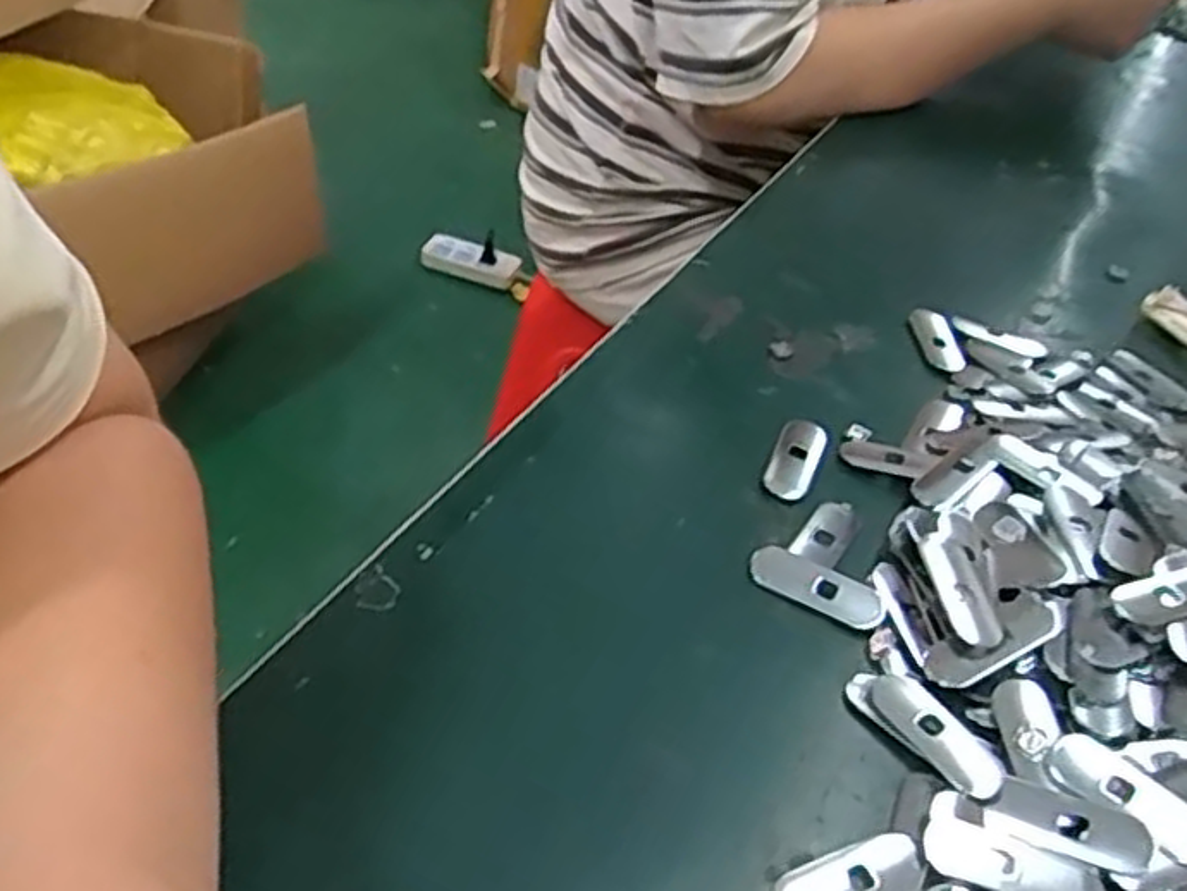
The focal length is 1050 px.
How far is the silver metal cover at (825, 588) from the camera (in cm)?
39.4
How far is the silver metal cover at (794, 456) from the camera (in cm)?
44.8
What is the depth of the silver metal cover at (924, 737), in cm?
34.4
